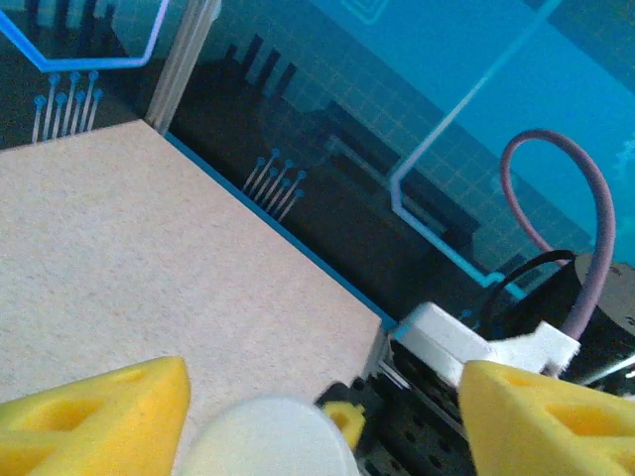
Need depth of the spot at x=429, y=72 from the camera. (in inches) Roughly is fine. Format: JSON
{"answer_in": 26}
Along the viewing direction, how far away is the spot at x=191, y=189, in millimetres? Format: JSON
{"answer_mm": 801}
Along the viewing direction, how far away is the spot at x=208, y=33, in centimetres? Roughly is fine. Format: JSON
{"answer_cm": 77}
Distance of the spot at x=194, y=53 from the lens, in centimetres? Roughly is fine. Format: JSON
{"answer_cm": 79}
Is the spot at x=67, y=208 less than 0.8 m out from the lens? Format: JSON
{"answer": true}
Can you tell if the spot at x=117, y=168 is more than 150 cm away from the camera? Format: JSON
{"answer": false}
